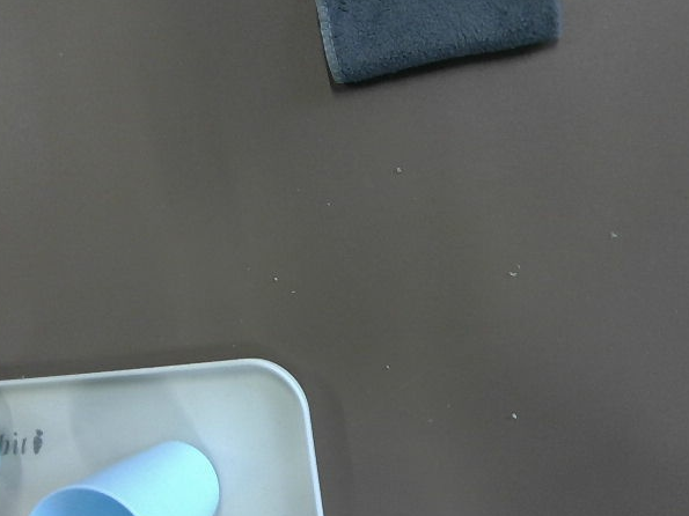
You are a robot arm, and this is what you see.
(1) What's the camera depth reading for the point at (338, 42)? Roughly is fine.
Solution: Roughly 29 cm
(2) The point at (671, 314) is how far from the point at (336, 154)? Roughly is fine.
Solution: Roughly 20 cm
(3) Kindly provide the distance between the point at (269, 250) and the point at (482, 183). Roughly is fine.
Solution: Roughly 13 cm
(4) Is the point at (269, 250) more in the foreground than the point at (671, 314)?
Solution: No
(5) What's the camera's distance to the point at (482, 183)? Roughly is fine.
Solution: Roughly 29 cm
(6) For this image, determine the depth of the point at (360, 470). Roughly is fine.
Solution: Roughly 31 cm
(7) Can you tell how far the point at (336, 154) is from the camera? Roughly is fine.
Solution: Roughly 31 cm
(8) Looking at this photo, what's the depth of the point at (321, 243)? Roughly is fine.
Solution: Roughly 31 cm
